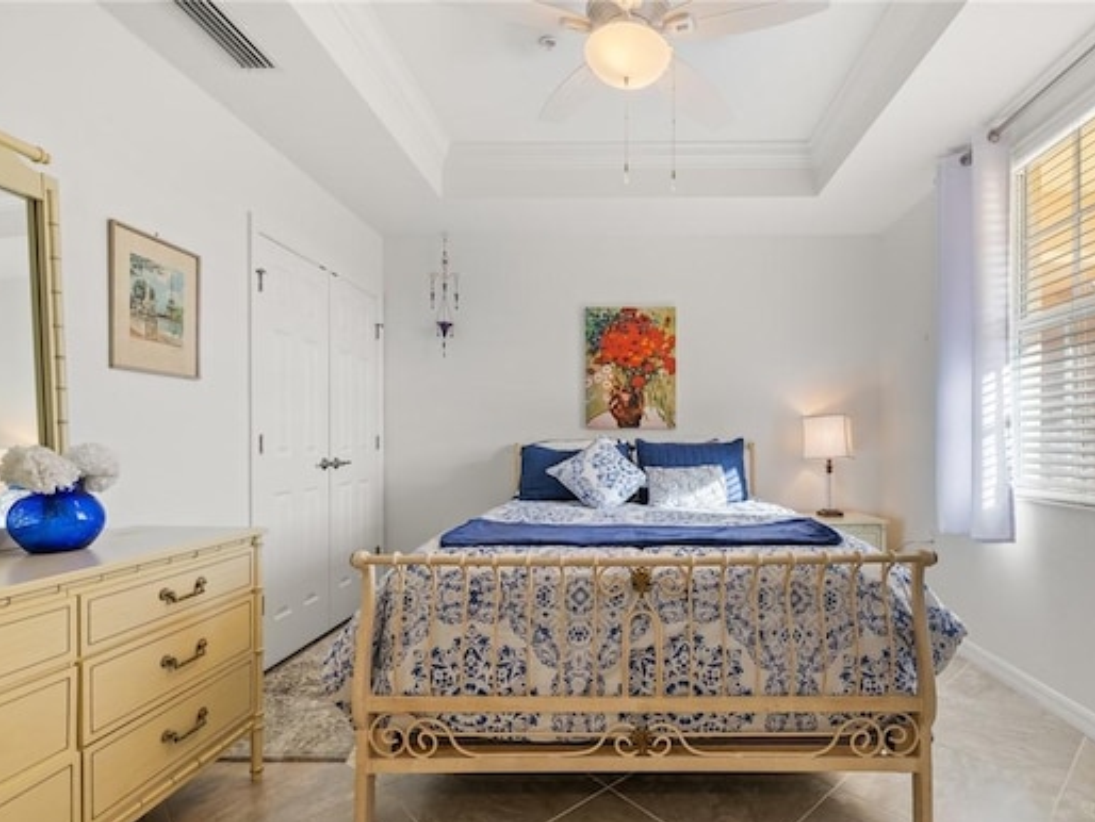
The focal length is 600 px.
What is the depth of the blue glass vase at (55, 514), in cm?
146.7
